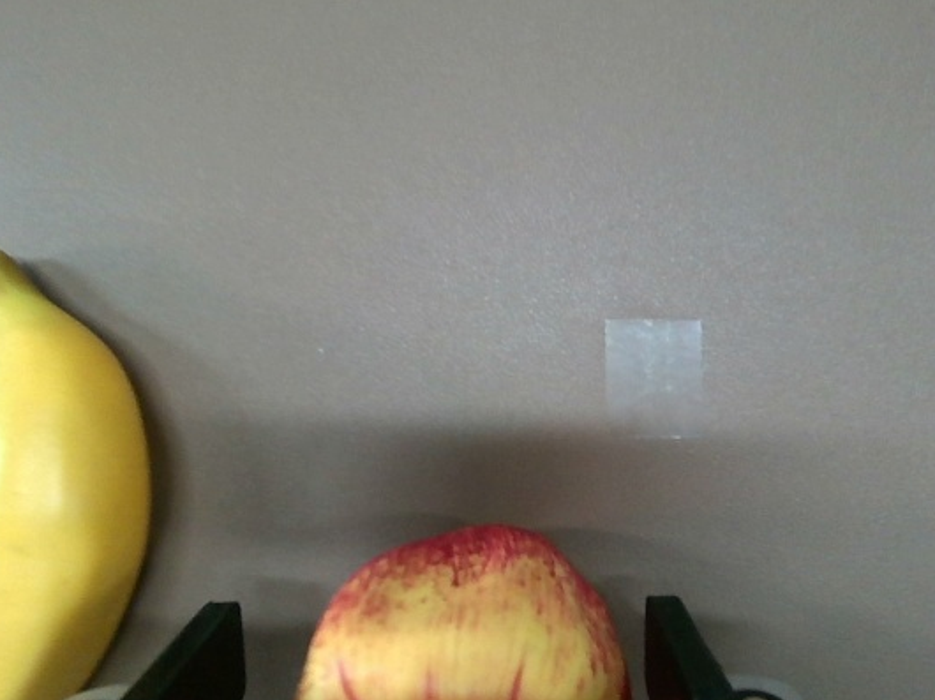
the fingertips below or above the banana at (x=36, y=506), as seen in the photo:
Below.
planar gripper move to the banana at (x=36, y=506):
91mm to the left, 30mm up.
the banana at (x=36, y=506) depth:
151mm.
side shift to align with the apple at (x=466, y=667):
6mm to the right.
